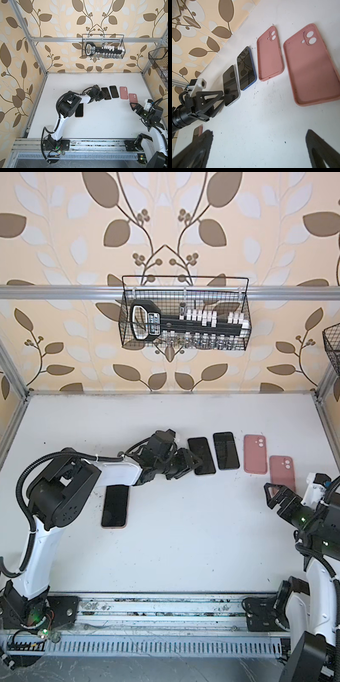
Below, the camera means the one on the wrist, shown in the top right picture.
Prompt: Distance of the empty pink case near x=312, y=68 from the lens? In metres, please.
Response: 0.173

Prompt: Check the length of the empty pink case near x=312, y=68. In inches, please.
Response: 6.0

